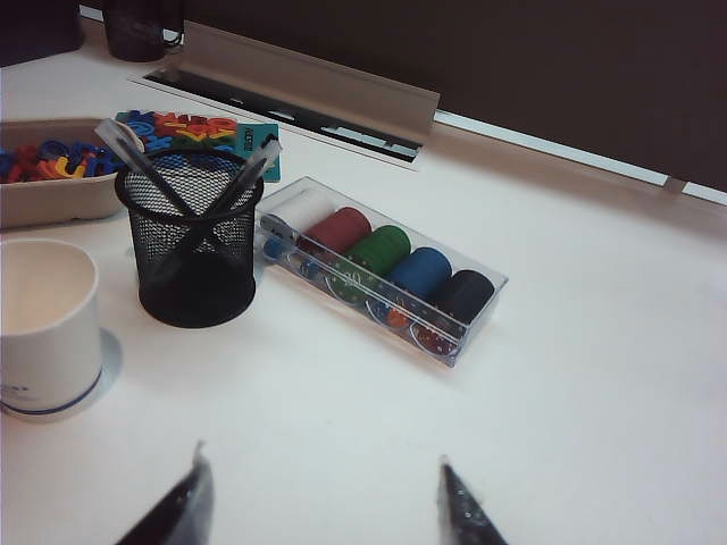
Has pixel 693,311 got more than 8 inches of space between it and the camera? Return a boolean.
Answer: true
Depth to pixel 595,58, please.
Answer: 23.6 inches
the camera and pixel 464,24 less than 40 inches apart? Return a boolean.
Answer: true
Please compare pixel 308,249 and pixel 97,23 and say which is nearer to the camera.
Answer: pixel 308,249
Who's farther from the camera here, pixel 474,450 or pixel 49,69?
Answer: pixel 49,69
